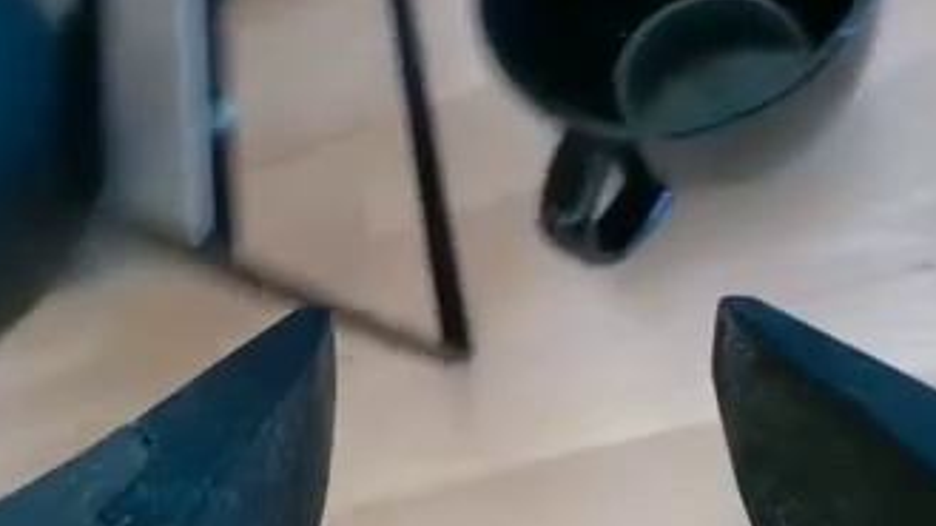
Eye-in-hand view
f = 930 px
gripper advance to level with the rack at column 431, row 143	25.1 centimetres
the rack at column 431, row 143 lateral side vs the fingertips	left
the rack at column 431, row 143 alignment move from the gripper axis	left 1.4 centimetres and down 5.7 centimetres
